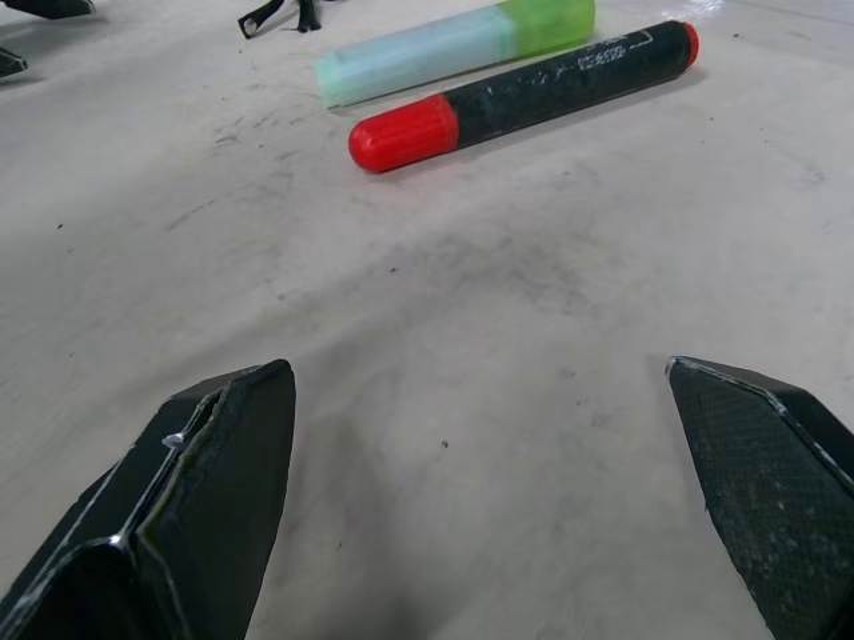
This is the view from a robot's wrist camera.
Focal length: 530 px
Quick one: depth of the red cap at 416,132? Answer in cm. Looks like 15.4 cm.
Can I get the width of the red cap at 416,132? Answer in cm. Close to 1.6 cm.
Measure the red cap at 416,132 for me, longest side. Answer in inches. Approximately 1.3 in.
